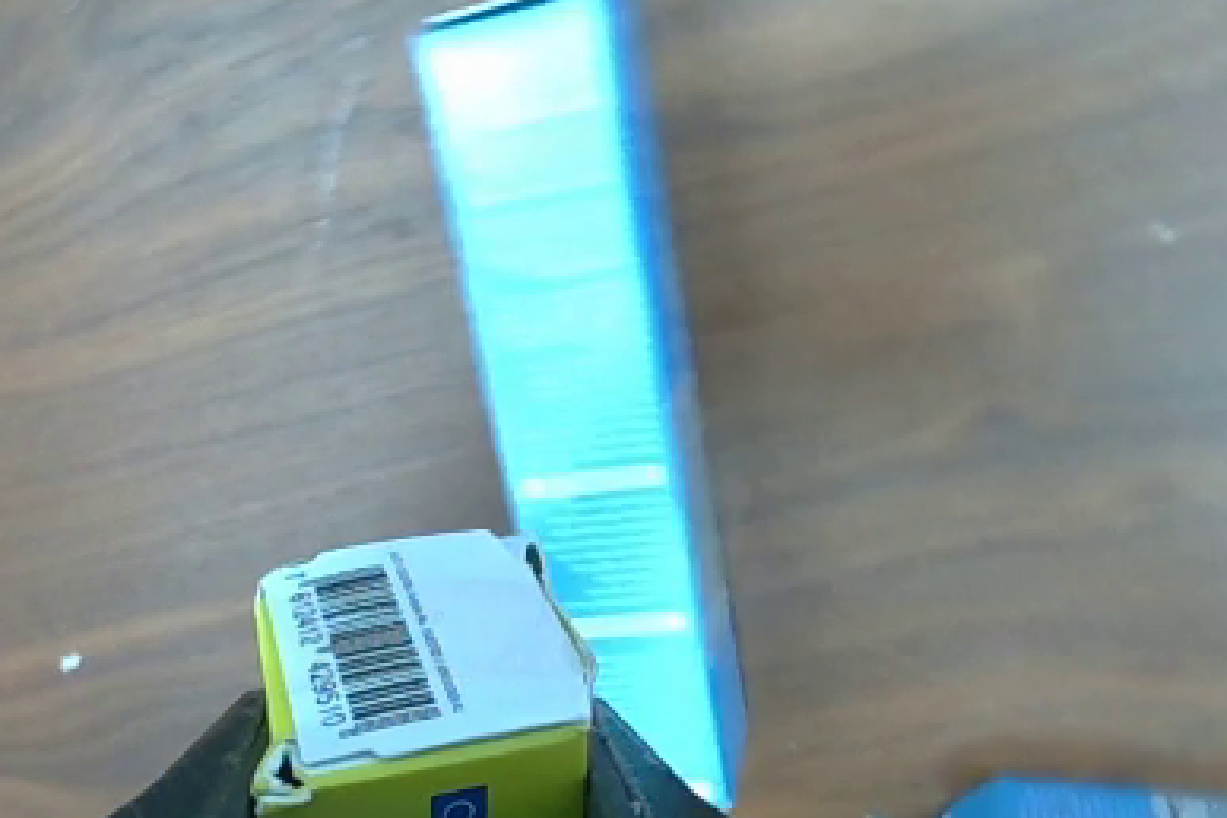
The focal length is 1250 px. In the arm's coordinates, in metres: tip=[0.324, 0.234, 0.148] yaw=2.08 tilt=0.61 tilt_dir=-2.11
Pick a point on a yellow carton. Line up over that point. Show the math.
Yellow carton: at (429, 680)
Where the gripper would land: (608, 498)
Offset right in the picture ≈ 0.008 m, ignoring height (the point only appears left of the landing spot because of the viewpoint)
Offset up in the picture ≈ 0.016 m, ignoring height (the point only appears below the landing spot because of the viewpoint)
Picture right, in the arm's axes = (cos(yaw), sin(yaw)) = (cos(2.08), sin(2.08)) = (-0.487, 0.873)
Picture up, in the arm's axes = (-sin(yaw), cos(yaw)) = (-0.873, -0.487)
Move = offset right × picture right + offset up × picture up = 0.008 × (-0.487, 0.873) + 0.016 × (-0.873, -0.487) = (-0.018, -0.001) m
Goal = tip + move = (0.324, 0.234) + (-0.018, -0.001) = (0.306, 0.233) m
Distance to move = √((-0.018)² + (-0.001)²) = 0.018 m
Lined up before moving (within 0.02 m)? 0.018 < 0.02, so yes
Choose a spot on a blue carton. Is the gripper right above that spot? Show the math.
Blue carton: at (534, 87)
Where the gripper would land: (608, 498)
Offset right in the picture ≈ -0.015 m
Offset up in the picture ≈ 0.072 m
Picture right, in the arm's axes = (cos(yaw), sin(yaw)) = (cos(2.08), sin(2.08)) = (-0.487, 0.873)
Picture up, in the arm's axes = (-sin(yaw), cos(yaw)) = (-0.873, -0.487)
Move = offset right × picture right + offset up × picture up = -0.015 × (-0.487, 0.873) + 0.072 × (-0.873, -0.487) = (-0.056, -0.048) m
Goal = tip + move = (0.324, 0.234) + (-0.056, -0.048) = (0.268, 0.186) m
Distance to move = √((-0.056)² + (-0.048)²) = 0.074 m
Lined up (within 0.02 m)? 0.074 ≥ 0.02, so no
